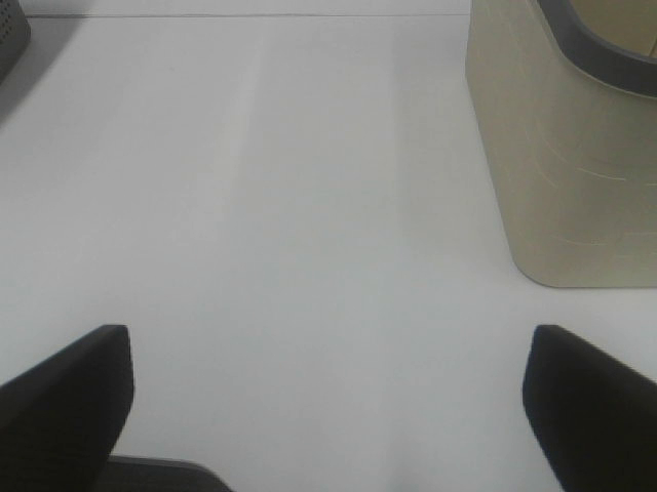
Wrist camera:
The beige straight-walled bin seen at (554, 154) lies roughly 0.253 m from the fingertips.
